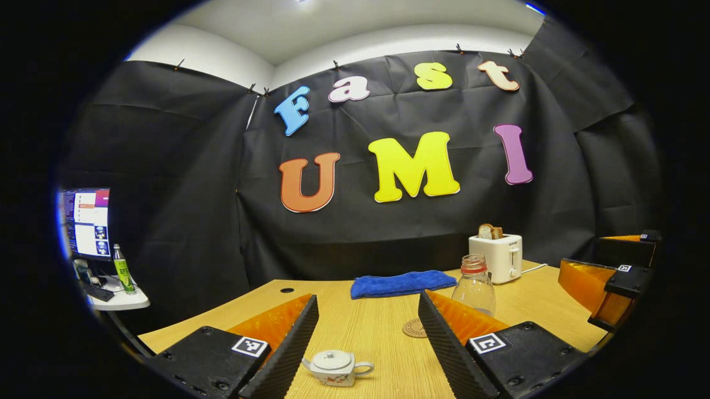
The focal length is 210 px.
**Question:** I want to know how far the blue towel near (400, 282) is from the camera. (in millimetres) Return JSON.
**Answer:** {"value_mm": 605}

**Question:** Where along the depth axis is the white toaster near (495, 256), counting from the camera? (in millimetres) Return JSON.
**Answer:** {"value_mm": 472}

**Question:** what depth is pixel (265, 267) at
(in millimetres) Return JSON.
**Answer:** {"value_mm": 912}

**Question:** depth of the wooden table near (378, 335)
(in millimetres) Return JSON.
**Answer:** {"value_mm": 335}

